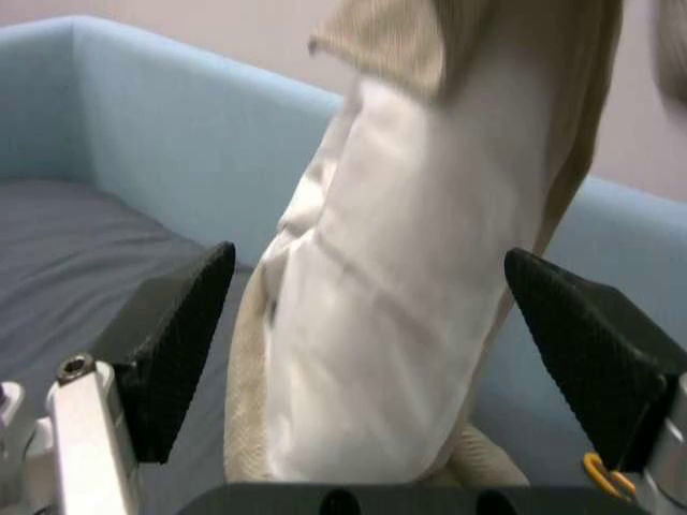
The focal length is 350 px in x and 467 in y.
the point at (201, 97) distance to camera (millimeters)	882
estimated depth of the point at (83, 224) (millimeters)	760
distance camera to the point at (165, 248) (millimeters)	776
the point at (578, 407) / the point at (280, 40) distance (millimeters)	990
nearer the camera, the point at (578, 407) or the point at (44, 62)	point at (578, 407)
